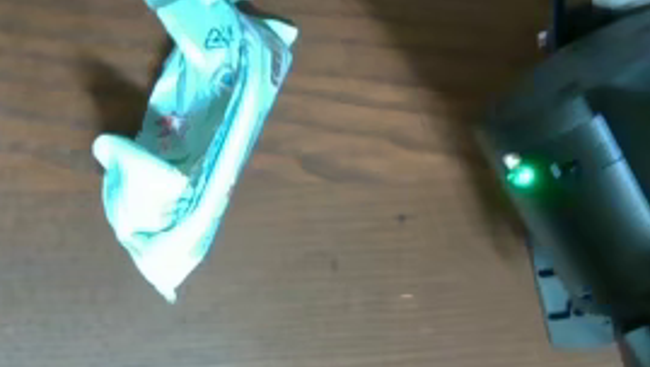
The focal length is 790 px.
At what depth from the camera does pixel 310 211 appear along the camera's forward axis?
34.8 centimetres

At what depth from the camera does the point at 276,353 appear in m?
0.339

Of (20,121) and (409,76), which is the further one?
(409,76)

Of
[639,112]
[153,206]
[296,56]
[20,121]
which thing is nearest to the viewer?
[639,112]

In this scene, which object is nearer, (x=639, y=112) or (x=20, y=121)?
(x=639, y=112)

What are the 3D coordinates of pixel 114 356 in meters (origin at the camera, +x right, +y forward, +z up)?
(-0.087, 0.316, -0.071)

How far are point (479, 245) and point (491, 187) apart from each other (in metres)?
0.028

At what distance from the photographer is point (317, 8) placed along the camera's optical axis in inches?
13.98

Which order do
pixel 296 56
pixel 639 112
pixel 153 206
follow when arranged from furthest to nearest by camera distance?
pixel 296 56 → pixel 153 206 → pixel 639 112

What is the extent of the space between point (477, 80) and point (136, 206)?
18.0cm

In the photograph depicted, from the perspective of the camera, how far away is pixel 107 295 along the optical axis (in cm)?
31.6

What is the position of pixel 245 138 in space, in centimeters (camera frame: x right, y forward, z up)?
(-3.0, 29.4, 1.6)

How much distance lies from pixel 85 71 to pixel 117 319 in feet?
0.338

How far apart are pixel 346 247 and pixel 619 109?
0.194m

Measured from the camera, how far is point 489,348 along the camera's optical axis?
14.73 inches

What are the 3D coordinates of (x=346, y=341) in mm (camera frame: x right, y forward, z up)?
(9, 350, -71)

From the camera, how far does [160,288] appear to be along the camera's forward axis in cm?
30.9

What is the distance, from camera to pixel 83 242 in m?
0.314

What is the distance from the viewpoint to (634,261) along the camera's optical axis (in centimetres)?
18.6

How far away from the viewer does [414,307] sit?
0.362 meters

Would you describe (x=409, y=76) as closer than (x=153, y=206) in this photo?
No

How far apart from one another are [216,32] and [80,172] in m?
0.082

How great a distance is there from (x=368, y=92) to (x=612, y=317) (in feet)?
0.599
